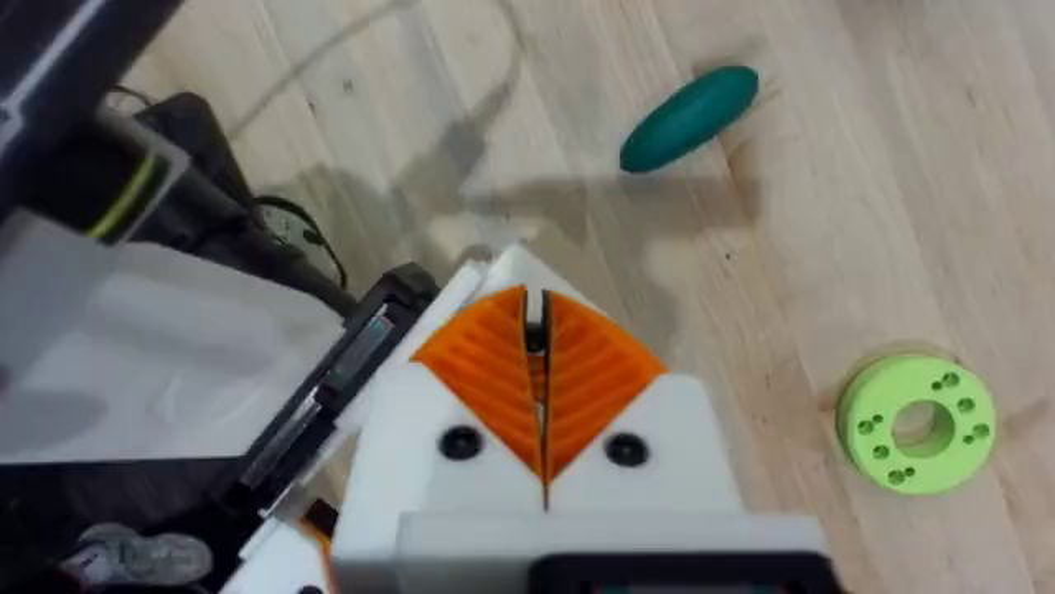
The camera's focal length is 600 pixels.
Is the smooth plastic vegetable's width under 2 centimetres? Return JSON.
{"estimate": false}
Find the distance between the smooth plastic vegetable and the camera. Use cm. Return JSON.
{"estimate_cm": 34.4}
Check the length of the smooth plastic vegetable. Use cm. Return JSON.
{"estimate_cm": 9.0}
